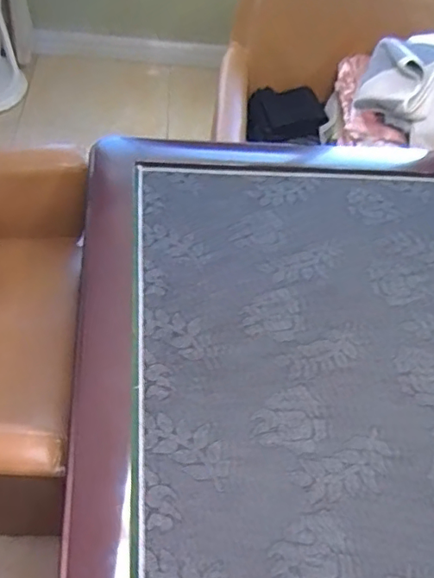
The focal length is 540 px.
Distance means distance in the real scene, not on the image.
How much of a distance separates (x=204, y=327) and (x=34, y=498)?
2.578ft

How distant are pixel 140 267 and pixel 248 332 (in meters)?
0.197

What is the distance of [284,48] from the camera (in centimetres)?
151.6

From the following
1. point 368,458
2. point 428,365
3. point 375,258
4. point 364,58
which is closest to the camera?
point 368,458

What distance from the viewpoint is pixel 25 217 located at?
1.186 m

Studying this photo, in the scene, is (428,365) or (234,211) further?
(234,211)

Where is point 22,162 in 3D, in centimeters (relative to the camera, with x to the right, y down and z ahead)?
(-40.1, -26.0, 108.6)

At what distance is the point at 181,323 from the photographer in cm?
80.6

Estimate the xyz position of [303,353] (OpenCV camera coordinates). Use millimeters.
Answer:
(125, 95, 812)

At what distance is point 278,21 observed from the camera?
1454mm

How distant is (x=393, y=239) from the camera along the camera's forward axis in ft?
3.195

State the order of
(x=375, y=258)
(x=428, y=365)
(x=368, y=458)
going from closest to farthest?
(x=368, y=458) < (x=428, y=365) < (x=375, y=258)

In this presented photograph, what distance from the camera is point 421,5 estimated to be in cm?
144.0

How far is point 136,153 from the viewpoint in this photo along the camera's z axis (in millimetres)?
997

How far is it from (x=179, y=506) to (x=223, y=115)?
1.162 m

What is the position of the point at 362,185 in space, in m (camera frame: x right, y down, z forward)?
(0.270, -0.194, 1.048)

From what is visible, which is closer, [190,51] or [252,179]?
[252,179]

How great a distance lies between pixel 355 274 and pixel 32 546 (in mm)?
964

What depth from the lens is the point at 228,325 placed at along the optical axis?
0.818 m

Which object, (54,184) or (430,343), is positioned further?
(54,184)

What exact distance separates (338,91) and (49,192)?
2.774 feet

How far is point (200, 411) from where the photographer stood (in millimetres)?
731

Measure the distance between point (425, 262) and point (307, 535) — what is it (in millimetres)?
508
